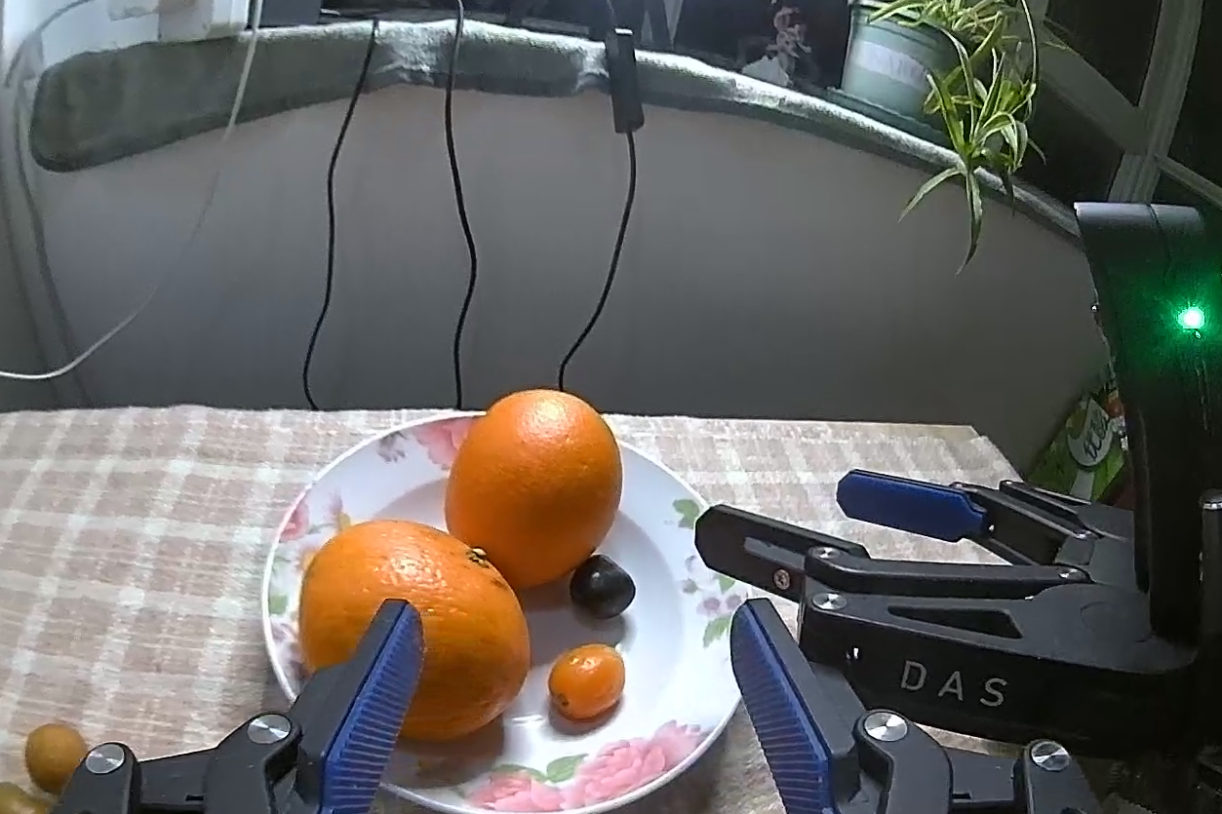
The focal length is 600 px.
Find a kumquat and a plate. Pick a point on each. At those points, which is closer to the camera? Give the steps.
Kumquat: at (587, 681), depth ≈ 19.0 cm
Plate: at (668, 767), depth ≈ 16.1 cm
Depths: 16.1 < 19.0
Closer to the camera: plate
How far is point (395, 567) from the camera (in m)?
0.154
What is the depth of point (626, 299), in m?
0.441
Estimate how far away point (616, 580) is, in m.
0.223
